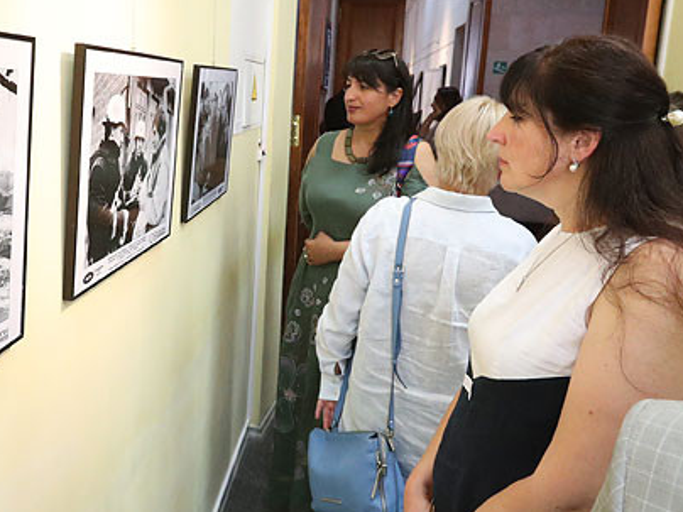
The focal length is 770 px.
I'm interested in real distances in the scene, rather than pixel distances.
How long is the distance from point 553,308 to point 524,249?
899mm

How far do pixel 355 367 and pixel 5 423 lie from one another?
1.38 meters

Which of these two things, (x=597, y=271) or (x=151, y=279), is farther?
(x=151, y=279)

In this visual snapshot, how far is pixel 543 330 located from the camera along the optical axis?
1.39 meters

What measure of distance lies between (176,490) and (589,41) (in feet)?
6.31

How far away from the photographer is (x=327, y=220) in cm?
311

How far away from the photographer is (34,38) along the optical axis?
1083 millimetres

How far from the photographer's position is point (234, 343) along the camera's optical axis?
3.53 meters

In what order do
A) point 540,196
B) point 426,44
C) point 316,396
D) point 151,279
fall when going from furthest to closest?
point 426,44 → point 316,396 → point 151,279 → point 540,196

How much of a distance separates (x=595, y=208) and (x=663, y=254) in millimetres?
158

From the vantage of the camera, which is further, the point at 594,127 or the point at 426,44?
the point at 426,44

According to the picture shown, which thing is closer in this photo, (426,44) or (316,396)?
(316,396)

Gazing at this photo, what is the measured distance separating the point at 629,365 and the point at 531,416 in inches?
9.1

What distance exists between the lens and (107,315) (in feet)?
5.49

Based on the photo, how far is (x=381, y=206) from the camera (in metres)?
2.38

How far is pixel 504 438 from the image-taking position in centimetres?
146

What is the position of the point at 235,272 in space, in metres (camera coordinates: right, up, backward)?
(-0.47, -0.08, -3.37)

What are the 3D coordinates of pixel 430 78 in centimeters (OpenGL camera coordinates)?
(134, 281, -1264)

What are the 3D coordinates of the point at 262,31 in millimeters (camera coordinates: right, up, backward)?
(-368, 1026, -3511)

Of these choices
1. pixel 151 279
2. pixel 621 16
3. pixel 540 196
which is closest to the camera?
pixel 540 196

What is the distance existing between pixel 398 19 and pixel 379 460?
7.55 meters

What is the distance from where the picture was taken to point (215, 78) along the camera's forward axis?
93.6 inches

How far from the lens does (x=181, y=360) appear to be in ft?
8.21
